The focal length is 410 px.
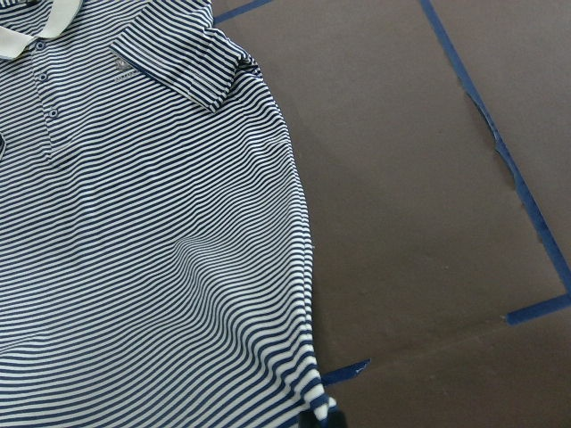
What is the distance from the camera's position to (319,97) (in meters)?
0.422

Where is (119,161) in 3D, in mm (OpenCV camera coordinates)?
(-175, -53, 433)

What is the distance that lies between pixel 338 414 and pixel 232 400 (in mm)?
131

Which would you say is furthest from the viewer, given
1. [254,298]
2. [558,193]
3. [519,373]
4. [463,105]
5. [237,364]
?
[463,105]

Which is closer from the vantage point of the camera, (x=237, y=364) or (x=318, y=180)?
(x=237, y=364)

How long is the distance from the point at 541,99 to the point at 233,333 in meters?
0.345

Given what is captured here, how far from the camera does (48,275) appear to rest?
0.417 meters

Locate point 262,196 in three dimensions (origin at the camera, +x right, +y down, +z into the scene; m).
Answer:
(-0.023, -0.015, 0.391)

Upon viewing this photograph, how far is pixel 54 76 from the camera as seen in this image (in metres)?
0.481

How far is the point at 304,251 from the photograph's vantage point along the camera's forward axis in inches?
12.66

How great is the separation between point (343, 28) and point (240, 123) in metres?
0.150

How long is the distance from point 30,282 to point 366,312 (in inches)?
13.18

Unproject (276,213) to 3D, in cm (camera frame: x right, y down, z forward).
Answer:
(-0.9, 0.1, 37.2)

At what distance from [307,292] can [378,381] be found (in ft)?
0.399

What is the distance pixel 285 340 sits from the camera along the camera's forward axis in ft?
0.865

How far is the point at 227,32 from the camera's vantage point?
462 mm

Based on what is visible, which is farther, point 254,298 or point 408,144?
point 408,144

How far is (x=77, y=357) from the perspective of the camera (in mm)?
359

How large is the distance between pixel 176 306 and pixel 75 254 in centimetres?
13.5

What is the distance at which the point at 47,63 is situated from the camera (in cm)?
48.9

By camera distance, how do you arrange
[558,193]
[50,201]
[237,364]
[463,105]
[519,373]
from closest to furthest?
[237,364] → [519,373] → [558,193] → [463,105] → [50,201]

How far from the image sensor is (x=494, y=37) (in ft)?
1.328

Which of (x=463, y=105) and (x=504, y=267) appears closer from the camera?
(x=504, y=267)
